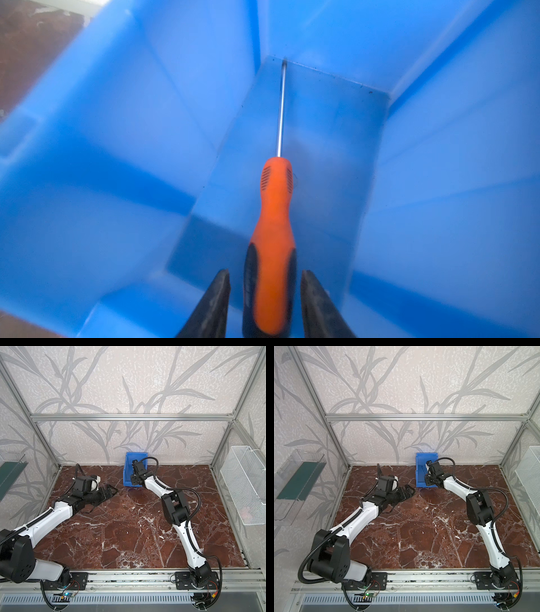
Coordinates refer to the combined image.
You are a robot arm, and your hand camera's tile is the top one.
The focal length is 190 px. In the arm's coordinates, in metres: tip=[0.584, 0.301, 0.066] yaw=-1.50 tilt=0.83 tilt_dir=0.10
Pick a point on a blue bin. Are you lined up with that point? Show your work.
Blue bin: pixel (438, 147)
Going straight down, the gripper lands at: (261, 277)
Gap right in the image ≈ 0.092 m
Gap up in the image ≈ 0.059 m
Image right, in the arm's axes = (cos(yaw), sin(yaw)) = (cos(-1.50), sin(-1.50)) = (0.071, -0.997)
Image up, in the arm's axes = (-sin(yaw), cos(yaw)) = (0.997, 0.071)
Move = gap right × image right + gap up × image up = 0.092 × (0.071, -0.997) + 0.059 × (0.997, 0.071) = (0.065, -0.088) m
Goal = tip + move = (0.584, 0.301) + (0.065, -0.088) = (0.649, 0.213) m
Distance to move = √(0.065² + (-0.088)²) = 0.109 m
Lined up (within 0.02 m)? 0.109 ≥ 0.02, so no
